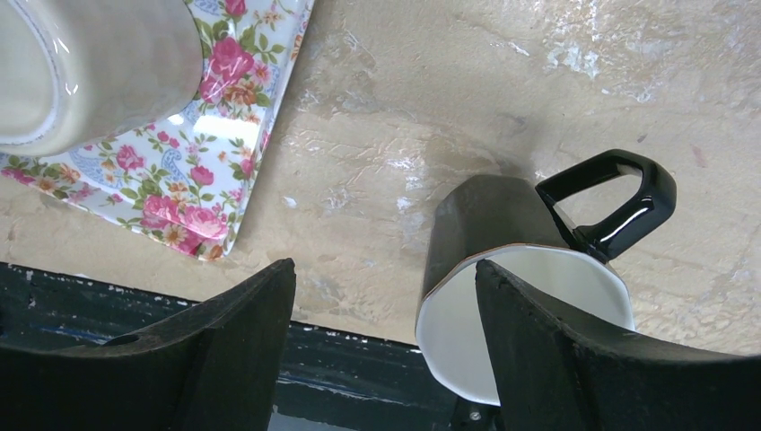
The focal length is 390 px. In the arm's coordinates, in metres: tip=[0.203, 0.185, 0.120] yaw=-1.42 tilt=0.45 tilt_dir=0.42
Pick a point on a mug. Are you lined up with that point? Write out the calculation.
Mug: pixel (500, 224)
Where the gripper would land: (406, 196)
Gap right in the picture ≈ 0.045 m
Gap up in the picture ≈ 0.018 m (measured parallel to the ground, though from here the point appears below the landing spot)
Picture right, in the arm's axes = (cos(yaw), sin(yaw)) = (cos(-1.42), sin(-1.42)) = (0.150, -0.989)
Picture up, in the arm's axes = (-sin(yaw), cos(yaw)) = (0.989, 0.150)
Move = gap right × picture right + gap up × picture up = 0.045 × (0.150, -0.989) + 0.018 × (0.989, 0.150) = (0.025, -0.042) m
Goal = tip + move = (0.203, 0.185) + (0.025, -0.042) = (0.228, 0.143) m
Length of the move = √(0.025² + (-0.042)²) = 0.049 m
Lined up (within 0.02 m)? 0.049 ≥ 0.02, so no
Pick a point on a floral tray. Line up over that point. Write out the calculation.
Floral tray: pixel (165, 179)
Where the gripper would land: (406, 196)
Gap right in the picture ≈ -0.163 m
Gap up in the picture ≈ 0.008 m
Picture right, in the arm's axes = (cos(yaw), sin(yaw)) = (cos(-1.42), sin(-1.42)) = (0.150, -0.989)
Picture up, in the arm's axes = (-sin(yaw), cos(yaw)) = (0.989, 0.150)
Move = gap right × picture right + gap up × picture up = -0.163 × (0.150, -0.989) + 0.008 × (0.989, 0.150) = (-0.017, 0.162) m
Goal = tip + move = (0.203, 0.185) + (-0.017, 0.162) = (0.186, 0.347) m
Length of the move = √((-0.017)² + 0.162²) = 0.163 m
Lined up before moving (within 0.02 m)? 0.163 ≥ 0.02, so no
